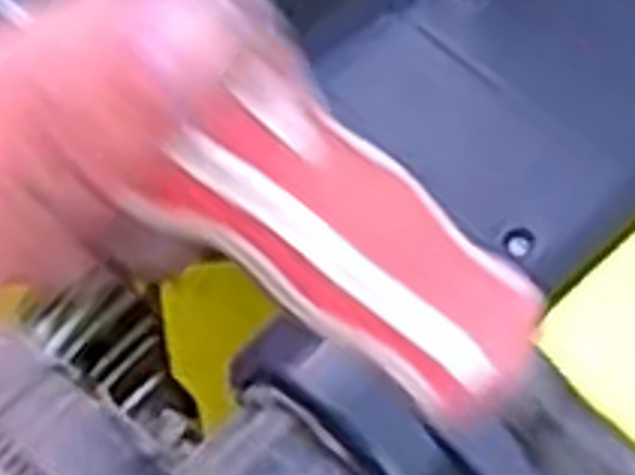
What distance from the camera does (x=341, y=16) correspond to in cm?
46.1

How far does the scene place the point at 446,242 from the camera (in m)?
0.23

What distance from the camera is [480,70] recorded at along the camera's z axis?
464 mm

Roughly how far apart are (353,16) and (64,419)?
15.9 centimetres

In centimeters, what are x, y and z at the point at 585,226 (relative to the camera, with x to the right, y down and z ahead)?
(7.0, -0.3, 44.2)

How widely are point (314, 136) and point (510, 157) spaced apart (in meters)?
0.23

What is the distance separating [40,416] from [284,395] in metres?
0.08

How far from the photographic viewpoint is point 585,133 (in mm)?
455

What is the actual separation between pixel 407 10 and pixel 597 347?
0.11 metres

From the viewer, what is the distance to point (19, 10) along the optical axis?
0.685 ft

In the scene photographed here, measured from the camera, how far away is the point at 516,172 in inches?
17.62

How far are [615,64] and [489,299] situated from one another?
24.4 cm

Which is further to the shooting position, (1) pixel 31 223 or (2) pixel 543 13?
(2) pixel 543 13

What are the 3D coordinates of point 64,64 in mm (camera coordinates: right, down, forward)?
(-30, -20, 201)

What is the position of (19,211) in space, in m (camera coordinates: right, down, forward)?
(-0.036, -0.003, 0.205)

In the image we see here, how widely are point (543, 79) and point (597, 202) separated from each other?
41mm

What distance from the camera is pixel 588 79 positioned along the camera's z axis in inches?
18.27

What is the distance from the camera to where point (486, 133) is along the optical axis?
17.86 inches

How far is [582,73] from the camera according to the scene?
1.527 feet
